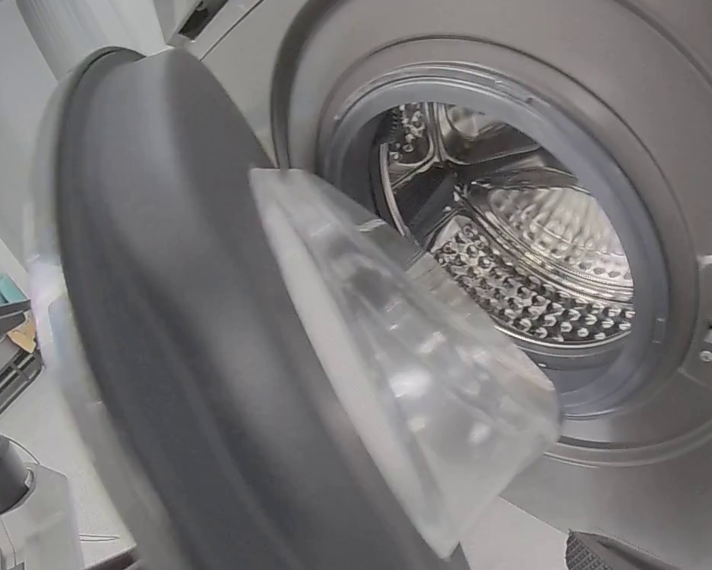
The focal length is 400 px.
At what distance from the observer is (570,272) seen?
0.496 metres

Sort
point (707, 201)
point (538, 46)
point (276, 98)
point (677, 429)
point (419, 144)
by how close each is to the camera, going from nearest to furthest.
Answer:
point (707, 201) < point (538, 46) < point (677, 429) < point (276, 98) < point (419, 144)

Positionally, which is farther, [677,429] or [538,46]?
[677,429]

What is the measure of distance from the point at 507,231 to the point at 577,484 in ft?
1.257

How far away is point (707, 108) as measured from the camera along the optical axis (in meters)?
0.121

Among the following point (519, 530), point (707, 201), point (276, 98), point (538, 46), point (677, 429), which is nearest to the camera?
point (707, 201)

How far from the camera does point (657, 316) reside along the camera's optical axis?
0.192 metres

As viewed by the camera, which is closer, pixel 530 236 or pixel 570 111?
pixel 570 111

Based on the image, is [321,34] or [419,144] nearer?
[321,34]

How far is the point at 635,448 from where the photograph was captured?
0.257 metres

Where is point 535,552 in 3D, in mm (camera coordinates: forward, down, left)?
(476, 391, -267)

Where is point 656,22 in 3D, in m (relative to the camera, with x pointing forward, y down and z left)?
(0.117, -0.106, -0.113)

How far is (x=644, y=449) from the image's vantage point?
249mm

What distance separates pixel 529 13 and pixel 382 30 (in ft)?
0.315

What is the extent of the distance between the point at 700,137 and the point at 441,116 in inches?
20.64

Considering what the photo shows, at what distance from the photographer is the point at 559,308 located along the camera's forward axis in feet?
1.519

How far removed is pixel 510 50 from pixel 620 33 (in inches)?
2.26

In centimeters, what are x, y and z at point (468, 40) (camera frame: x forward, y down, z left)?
(19.2, -13.1, -5.8)

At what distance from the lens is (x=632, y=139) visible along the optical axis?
0.160 metres

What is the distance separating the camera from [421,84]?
22.8cm

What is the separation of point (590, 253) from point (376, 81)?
0.398 meters

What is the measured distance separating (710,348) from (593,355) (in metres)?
0.153

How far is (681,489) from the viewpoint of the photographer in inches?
9.18
